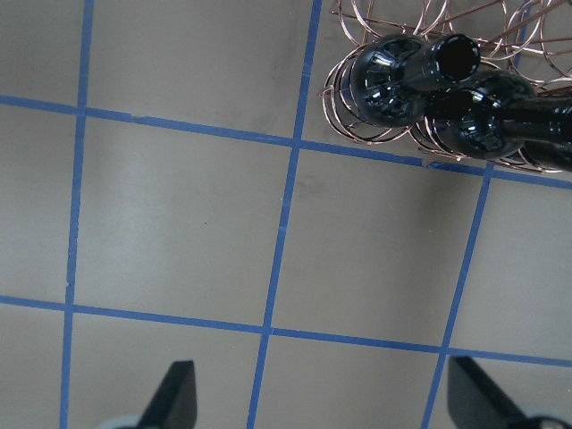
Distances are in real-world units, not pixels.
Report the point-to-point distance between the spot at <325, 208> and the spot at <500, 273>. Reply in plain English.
Estimated: 240 mm.

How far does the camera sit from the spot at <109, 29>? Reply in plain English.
Depth: 448 mm.

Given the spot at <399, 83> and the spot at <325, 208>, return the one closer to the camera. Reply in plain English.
That would be the spot at <399, 83>.

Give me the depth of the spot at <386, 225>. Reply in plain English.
508 mm.

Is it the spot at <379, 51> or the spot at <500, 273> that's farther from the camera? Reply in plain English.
It's the spot at <500, 273>.

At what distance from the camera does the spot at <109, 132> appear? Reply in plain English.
I'd estimate 469 mm.

